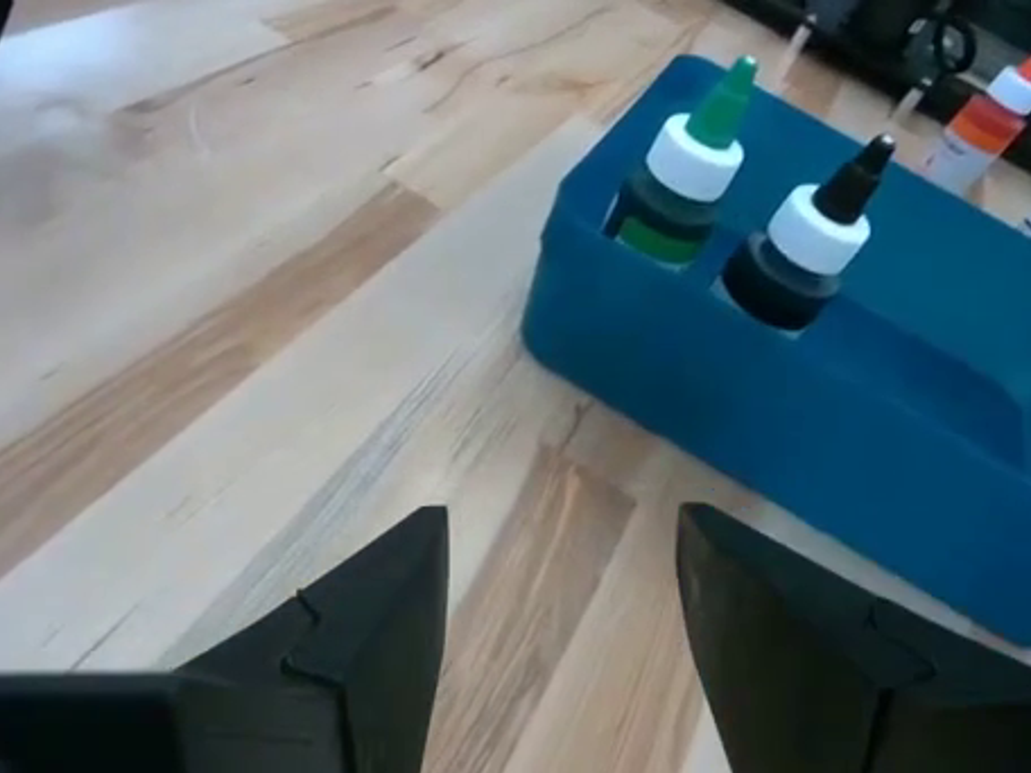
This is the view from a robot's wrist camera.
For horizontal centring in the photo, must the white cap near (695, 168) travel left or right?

left

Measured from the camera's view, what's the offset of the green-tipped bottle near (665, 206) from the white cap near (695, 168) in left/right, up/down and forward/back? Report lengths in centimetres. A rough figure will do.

left by 1 cm, down by 1 cm, forward by 1 cm

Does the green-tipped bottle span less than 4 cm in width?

yes

